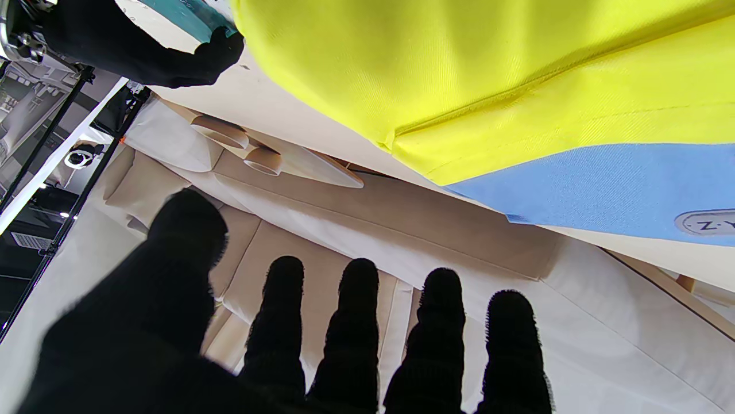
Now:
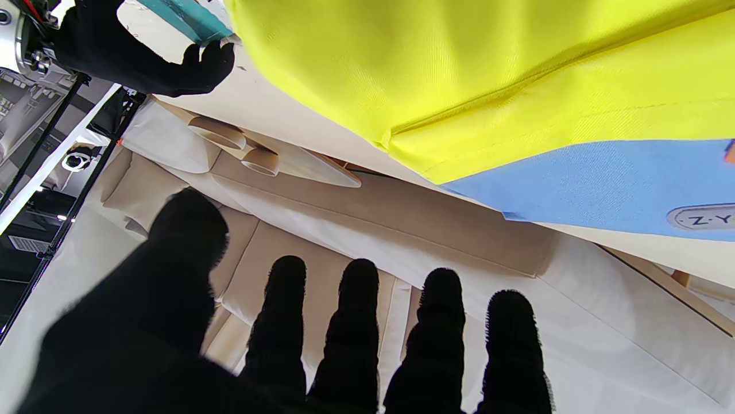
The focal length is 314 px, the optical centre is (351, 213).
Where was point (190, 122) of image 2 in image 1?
[193, 121]
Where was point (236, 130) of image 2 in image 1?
[239, 129]
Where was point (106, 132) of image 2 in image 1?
[109, 130]
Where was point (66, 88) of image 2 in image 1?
[70, 86]
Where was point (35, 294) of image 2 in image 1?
[36, 291]
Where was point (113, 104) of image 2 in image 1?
[116, 102]
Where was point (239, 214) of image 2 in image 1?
[240, 214]
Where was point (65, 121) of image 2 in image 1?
[69, 118]
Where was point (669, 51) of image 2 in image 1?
[682, 53]
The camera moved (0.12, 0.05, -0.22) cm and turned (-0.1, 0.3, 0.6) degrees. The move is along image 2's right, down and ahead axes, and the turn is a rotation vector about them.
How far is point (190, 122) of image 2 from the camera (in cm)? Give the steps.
Match in image 1: (193, 121)
Lens distortion: small
Corrected for the turn = (193, 121) rotated by (0.1, -0.3, -0.6) degrees = (190, 122)
Parallax in x = 190 - 190 = 0 px, too small to triangulate
Depth: about 94.1 cm
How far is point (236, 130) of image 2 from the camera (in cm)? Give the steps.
Match in image 1: (239, 129)
Lens distortion: small
Corrected for the turn = (239, 129) rotated by (0.1, -0.3, -0.6) degrees = (236, 129)
Parallax in y = 129 - 130 = -1 px, too small to triangulate
Depth: about 90.1 cm
